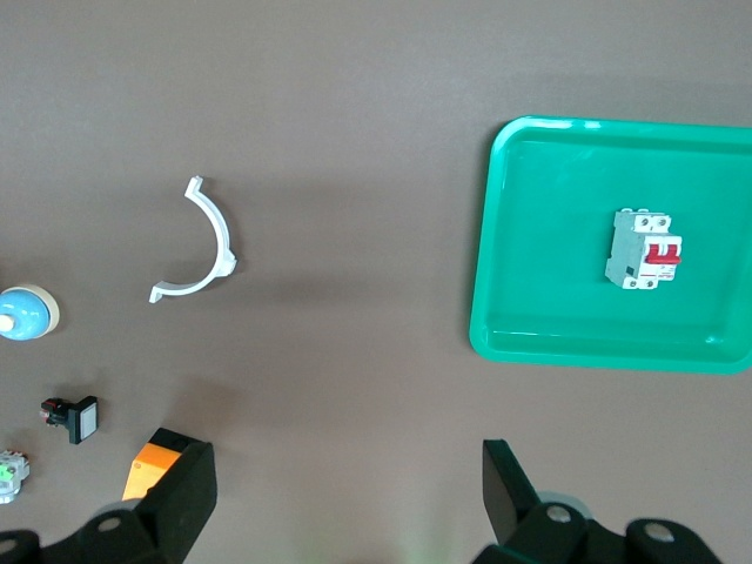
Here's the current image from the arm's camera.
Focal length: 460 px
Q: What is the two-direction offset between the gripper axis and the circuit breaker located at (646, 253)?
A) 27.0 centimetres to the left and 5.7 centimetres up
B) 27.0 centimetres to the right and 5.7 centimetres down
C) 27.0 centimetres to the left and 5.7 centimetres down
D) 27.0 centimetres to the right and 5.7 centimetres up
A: D
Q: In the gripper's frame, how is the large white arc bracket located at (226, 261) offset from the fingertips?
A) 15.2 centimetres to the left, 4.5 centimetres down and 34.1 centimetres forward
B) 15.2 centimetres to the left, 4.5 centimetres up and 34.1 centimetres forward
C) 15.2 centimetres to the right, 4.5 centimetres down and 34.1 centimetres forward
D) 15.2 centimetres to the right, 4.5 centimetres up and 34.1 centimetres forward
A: B
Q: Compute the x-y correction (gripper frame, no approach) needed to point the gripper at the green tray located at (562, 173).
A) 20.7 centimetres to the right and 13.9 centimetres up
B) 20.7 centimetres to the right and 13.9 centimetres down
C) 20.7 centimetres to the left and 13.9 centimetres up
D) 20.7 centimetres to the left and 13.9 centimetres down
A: A
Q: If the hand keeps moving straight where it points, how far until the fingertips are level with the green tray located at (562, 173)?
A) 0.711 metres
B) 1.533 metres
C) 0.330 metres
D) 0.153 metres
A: C
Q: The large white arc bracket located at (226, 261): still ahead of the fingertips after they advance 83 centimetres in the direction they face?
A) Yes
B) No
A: B
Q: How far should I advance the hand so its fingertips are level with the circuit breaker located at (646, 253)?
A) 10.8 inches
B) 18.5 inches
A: A
